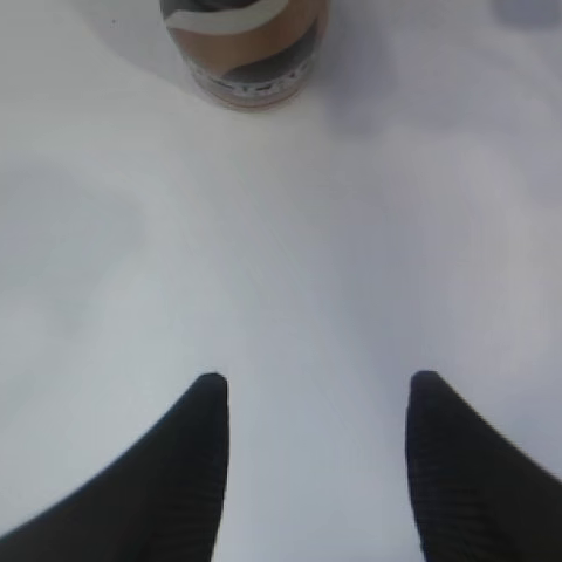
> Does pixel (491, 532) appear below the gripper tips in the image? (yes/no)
yes
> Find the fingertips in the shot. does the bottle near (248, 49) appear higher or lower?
higher
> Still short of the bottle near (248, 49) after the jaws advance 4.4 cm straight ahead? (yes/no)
yes
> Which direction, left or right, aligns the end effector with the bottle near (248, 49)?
left
